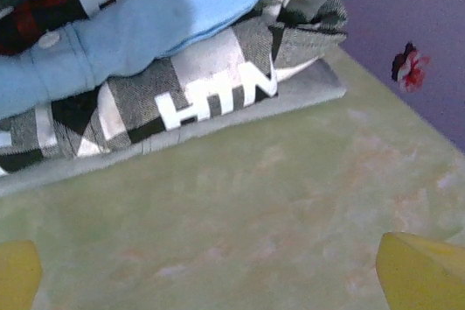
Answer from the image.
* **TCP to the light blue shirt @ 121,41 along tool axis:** 99 millimetres
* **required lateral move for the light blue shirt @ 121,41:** Left
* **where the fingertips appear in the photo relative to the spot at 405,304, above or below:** Above
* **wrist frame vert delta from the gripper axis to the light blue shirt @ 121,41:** Up by 37 millimetres
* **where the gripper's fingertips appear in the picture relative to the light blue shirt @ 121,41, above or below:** Below
